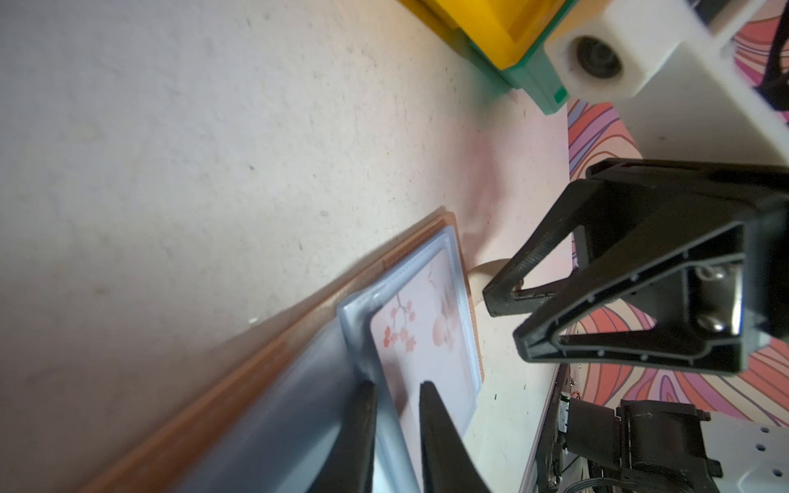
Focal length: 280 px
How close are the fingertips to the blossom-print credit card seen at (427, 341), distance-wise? 33 mm
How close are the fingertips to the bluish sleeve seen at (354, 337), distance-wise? 25 mm
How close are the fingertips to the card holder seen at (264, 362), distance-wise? 47 mm
